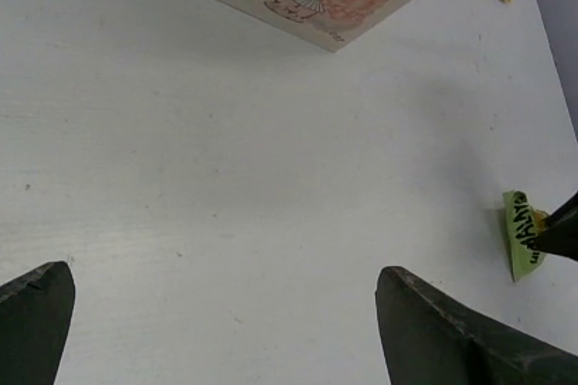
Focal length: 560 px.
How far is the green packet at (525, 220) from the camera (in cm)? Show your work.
Physical size ≈ 7.8 cm
Endpoints: (523, 193), (531, 271)
Size in the image = √((531 − 523)² + (271 − 193)²) = 78 px
Distance from the camera = focal length × physical size / size in the image = 560 × 7.8 / 78 = 56.0 cm
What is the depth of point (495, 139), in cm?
57.4
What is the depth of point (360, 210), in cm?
43.6
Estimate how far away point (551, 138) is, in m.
0.646
